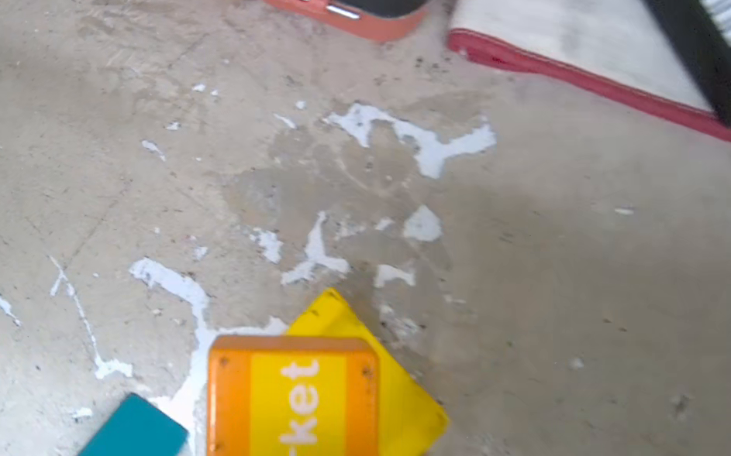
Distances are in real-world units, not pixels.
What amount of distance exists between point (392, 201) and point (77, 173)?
0.450 feet

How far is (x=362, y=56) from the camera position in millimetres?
231

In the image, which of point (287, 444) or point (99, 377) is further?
point (99, 377)

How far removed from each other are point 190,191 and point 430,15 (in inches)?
4.99

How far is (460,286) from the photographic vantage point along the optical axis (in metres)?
0.22

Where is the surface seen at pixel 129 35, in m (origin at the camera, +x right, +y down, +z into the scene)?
(-0.109, -0.083, 0.225)

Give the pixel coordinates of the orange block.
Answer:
(292, 407)

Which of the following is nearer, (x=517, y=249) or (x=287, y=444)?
(x=287, y=444)

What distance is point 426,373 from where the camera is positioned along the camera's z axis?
0.21m

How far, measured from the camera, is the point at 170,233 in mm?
211

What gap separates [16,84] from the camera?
217 millimetres

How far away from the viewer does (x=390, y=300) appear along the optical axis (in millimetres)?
215

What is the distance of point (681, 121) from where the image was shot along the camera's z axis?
23.3 centimetres

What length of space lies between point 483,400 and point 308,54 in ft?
0.50

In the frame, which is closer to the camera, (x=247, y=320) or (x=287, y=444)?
(x=287, y=444)

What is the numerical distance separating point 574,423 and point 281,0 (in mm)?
187

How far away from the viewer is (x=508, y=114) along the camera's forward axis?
0.23m

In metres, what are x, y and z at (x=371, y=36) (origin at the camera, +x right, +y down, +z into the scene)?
(0.001, -0.075, 0.221)
